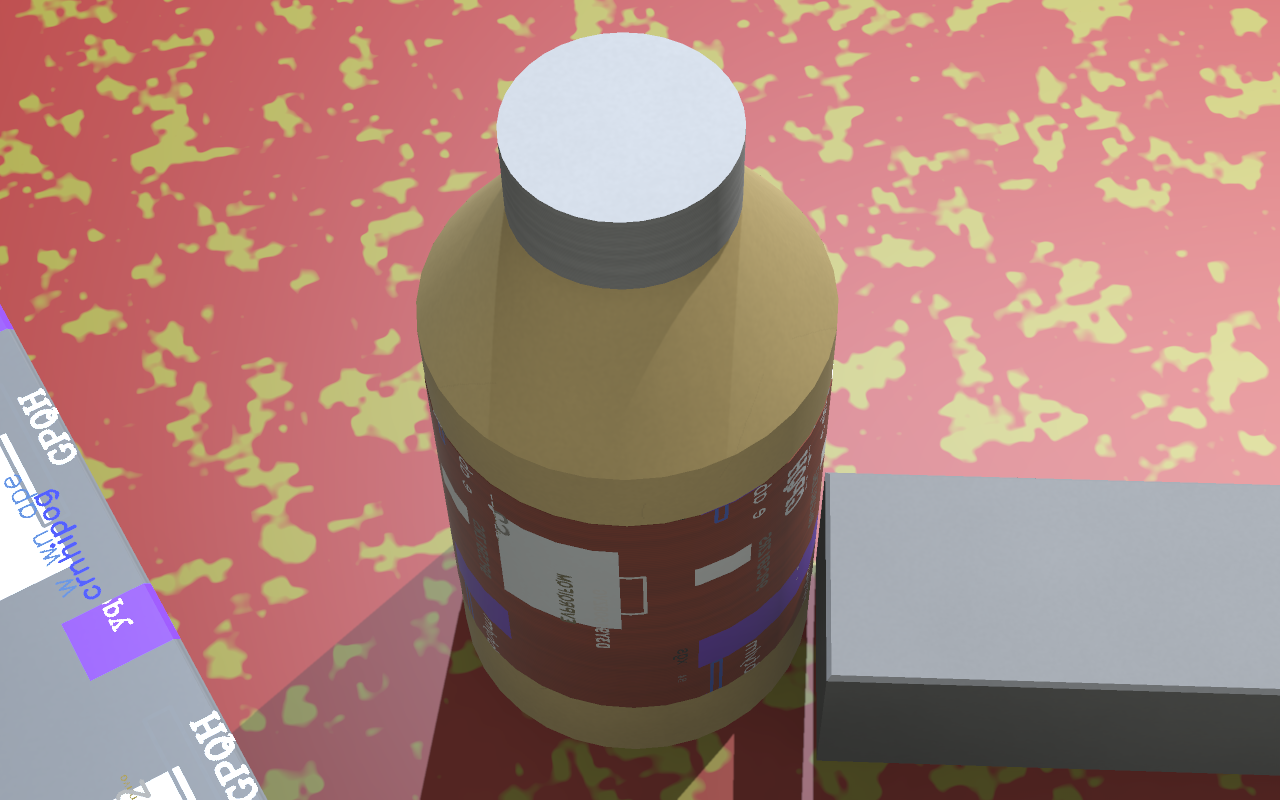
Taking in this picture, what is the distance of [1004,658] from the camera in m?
0.317

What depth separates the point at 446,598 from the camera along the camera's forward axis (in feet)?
1.172

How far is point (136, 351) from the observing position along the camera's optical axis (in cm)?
38.6

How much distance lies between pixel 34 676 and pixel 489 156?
0.557ft

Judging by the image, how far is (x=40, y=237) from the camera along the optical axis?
0.401 meters

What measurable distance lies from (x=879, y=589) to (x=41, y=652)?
0.403 ft

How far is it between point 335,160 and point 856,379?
108 millimetres

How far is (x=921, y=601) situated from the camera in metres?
0.323

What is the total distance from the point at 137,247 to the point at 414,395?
6.2 cm

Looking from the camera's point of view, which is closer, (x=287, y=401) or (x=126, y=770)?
(x=126, y=770)

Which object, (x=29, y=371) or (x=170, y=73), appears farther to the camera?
(x=170, y=73)

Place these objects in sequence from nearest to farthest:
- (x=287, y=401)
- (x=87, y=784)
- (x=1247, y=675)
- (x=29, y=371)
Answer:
(x=87, y=784)
(x=29, y=371)
(x=1247, y=675)
(x=287, y=401)

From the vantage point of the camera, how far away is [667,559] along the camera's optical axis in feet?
0.960

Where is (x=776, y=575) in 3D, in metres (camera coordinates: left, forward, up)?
(-0.020, 0.314, -0.025)

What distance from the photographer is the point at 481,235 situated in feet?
0.912

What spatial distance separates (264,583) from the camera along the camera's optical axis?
359mm

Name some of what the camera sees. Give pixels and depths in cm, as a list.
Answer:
- bottle [630,398]: 27.1 cm

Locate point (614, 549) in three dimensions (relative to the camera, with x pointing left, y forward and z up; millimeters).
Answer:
(3, 290, -20)
